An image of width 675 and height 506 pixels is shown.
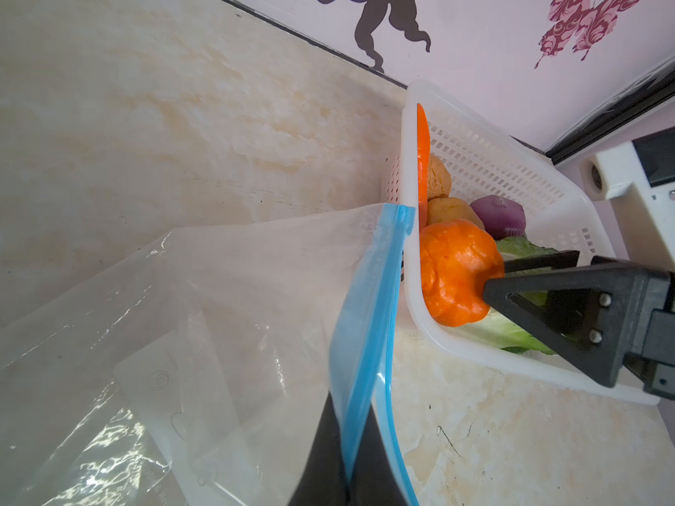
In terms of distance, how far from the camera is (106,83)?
0.25m

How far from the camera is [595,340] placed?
0.16 meters

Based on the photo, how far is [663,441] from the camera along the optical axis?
0.47 metres

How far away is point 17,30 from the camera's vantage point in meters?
0.23

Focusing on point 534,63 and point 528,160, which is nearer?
point 528,160

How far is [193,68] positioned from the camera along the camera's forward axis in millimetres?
292

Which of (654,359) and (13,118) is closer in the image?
(654,359)

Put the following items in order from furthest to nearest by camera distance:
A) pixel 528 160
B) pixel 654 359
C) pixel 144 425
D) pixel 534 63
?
pixel 534 63 > pixel 528 160 > pixel 144 425 > pixel 654 359

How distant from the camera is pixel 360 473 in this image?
6.2 cm

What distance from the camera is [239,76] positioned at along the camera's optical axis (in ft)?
1.04

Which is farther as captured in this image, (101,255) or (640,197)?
(101,255)

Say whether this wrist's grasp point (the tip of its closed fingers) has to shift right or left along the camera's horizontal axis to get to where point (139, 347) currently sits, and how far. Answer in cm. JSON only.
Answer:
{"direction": "left", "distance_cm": 13.6}

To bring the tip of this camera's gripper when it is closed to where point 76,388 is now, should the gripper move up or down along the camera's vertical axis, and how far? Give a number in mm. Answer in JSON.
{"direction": "down", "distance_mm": 30}

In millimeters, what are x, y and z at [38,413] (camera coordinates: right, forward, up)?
(-170, 168, -85)

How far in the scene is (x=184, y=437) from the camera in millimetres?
194

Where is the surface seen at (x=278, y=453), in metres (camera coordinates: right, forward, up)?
(-0.043, 0.214, -0.137)

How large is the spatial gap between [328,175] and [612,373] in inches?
11.05

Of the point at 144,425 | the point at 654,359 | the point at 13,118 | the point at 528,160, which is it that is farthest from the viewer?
the point at 528,160

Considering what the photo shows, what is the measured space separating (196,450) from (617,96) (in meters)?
0.94

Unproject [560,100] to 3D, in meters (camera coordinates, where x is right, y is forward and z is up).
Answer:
(0.490, 0.595, 0.314)

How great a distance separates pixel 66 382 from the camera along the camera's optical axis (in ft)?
0.58

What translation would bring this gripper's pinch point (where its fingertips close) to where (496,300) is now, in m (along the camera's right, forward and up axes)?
(0.108, 0.097, 0.017)

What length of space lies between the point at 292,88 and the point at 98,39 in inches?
7.38

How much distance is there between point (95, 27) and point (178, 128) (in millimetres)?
115

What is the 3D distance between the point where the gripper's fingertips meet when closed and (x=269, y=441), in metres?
0.15

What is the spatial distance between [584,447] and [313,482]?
49.1 centimetres

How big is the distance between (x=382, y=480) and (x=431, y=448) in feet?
0.86
